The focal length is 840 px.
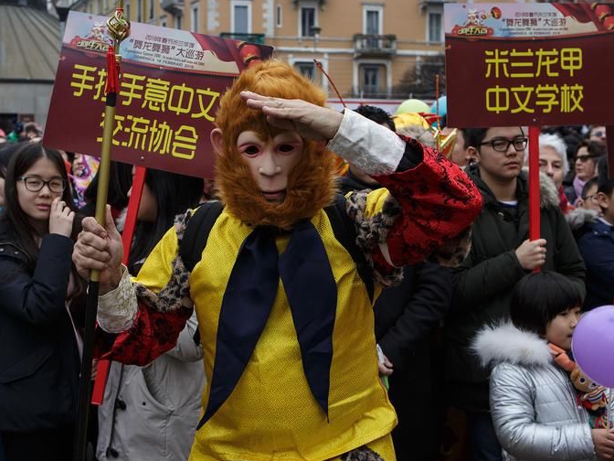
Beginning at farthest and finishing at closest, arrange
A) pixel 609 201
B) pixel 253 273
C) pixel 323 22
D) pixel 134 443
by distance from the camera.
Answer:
1. pixel 323 22
2. pixel 609 201
3. pixel 134 443
4. pixel 253 273

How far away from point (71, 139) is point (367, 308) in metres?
1.96

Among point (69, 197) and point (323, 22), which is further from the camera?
point (323, 22)

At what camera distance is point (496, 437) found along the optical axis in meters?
3.81

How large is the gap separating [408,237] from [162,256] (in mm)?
790

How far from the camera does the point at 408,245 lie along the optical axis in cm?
234

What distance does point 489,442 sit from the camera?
3.86 metres

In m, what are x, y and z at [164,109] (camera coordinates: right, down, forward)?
(-0.68, -0.57, 3.91)

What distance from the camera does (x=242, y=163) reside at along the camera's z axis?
2424mm

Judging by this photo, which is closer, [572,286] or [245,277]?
[245,277]

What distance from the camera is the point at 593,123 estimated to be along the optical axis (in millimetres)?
3918

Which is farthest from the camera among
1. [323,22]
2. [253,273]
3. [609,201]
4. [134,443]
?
[323,22]

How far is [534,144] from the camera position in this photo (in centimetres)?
388

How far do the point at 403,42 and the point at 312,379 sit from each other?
5064cm

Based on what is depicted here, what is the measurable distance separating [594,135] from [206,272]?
896 centimetres

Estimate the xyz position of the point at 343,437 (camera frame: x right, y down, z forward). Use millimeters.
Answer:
(102, 591, 2399)

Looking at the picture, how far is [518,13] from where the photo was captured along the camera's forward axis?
3970 millimetres

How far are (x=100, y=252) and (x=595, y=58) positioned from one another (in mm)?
2722

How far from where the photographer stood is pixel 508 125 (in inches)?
154

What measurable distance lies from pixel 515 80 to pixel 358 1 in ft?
160

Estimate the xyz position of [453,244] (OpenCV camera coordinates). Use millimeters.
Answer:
(421, 41, 2423)

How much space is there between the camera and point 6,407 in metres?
3.40

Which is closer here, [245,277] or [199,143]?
[245,277]
